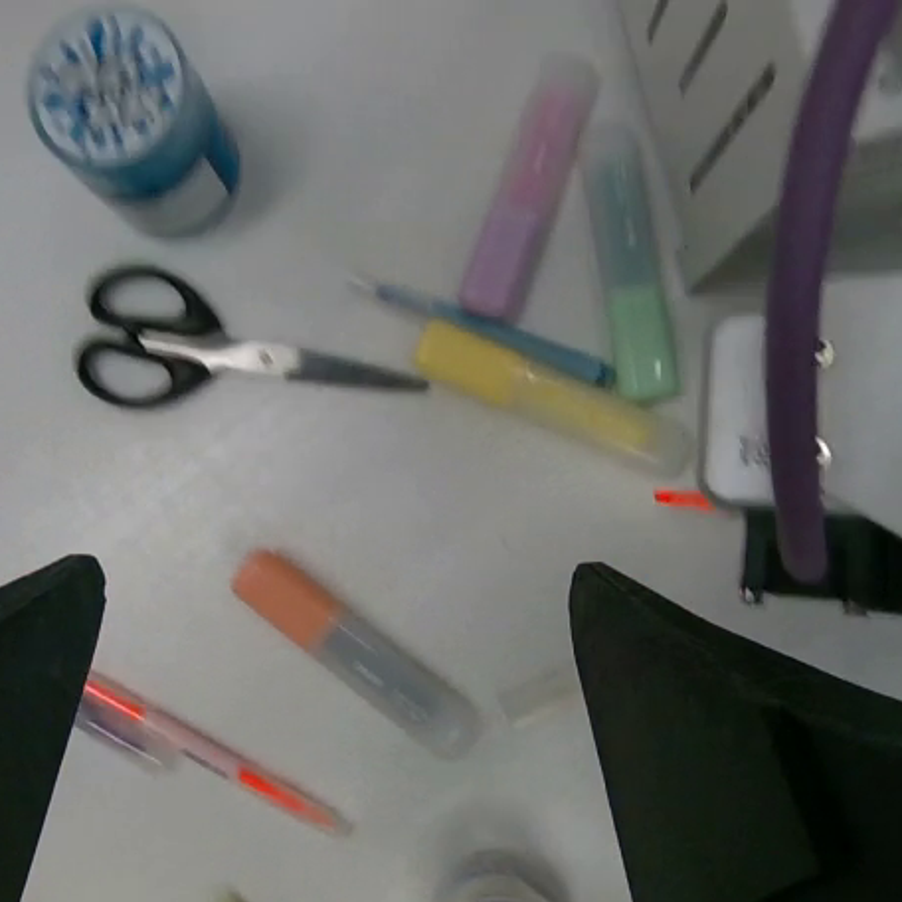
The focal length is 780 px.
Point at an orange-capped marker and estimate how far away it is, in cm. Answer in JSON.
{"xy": [331, 633], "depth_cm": 32.1}
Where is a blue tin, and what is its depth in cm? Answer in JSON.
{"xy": [133, 101], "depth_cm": 28.6}
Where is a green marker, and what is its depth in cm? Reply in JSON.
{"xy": [643, 327], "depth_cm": 30.9}
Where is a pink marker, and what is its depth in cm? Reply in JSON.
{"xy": [527, 188], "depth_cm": 32.0}
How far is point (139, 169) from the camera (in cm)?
29.2
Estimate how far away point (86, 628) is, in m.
0.142
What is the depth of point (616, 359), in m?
0.314
